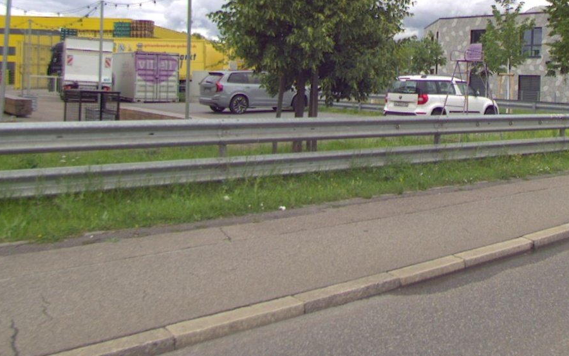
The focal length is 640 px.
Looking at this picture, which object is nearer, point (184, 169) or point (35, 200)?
point (35, 200)

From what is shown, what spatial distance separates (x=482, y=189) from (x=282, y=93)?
3.70 metres

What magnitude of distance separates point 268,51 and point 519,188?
3997mm

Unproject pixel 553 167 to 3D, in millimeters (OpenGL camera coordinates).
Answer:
(4476, 153, -10439)

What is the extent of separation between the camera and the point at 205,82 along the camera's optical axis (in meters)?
25.7

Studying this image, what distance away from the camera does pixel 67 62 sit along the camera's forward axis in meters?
30.7

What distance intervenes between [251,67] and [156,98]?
85.4 feet

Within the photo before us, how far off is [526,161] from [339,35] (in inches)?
163

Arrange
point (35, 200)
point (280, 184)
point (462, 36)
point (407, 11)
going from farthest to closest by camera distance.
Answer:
point (462, 36) → point (407, 11) → point (280, 184) → point (35, 200)

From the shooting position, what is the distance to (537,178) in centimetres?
954

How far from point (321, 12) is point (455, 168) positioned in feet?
10.5

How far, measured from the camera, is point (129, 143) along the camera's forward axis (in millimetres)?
7119

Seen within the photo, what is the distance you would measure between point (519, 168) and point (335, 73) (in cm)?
329

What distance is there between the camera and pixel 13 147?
6.49 m

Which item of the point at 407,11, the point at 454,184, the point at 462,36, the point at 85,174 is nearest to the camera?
the point at 85,174

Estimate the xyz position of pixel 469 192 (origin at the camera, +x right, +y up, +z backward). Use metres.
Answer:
(2.43, -0.18, -8.34)

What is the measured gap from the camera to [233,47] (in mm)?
9447

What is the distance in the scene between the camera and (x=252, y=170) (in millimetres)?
8129

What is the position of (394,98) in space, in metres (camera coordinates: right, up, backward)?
(3.22, 2.23, -18.34)

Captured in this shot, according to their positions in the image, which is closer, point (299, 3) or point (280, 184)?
point (280, 184)

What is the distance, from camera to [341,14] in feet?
29.2

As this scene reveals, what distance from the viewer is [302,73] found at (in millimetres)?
10322

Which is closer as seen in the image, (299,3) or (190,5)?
(299,3)
